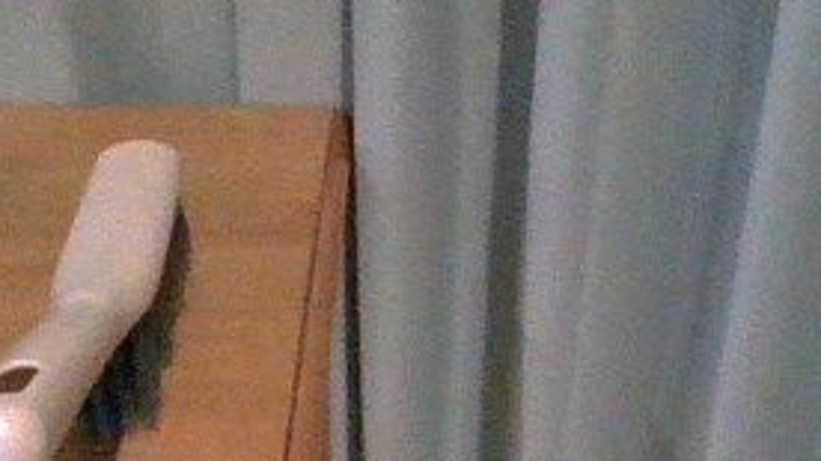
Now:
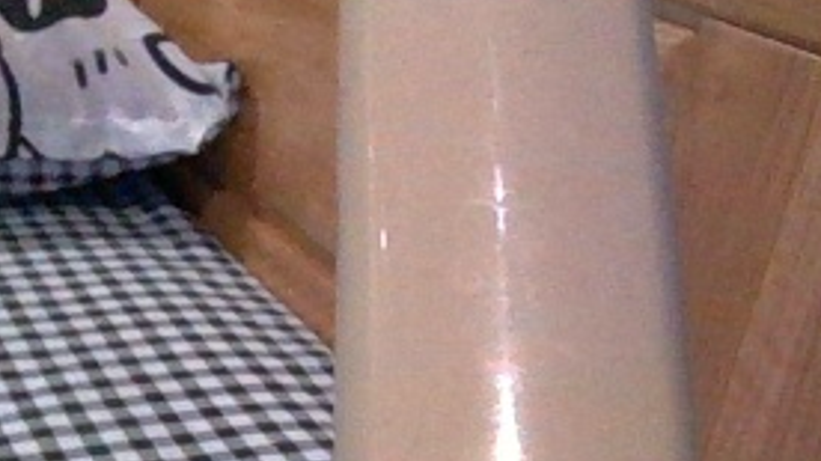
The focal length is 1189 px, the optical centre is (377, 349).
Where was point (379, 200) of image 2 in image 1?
moved
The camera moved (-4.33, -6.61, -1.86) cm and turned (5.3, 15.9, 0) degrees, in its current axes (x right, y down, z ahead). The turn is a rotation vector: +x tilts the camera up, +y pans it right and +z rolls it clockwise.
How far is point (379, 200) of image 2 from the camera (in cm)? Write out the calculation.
Same point in image 1: it moved, so can't triangulate
Depth: about 8.0 cm
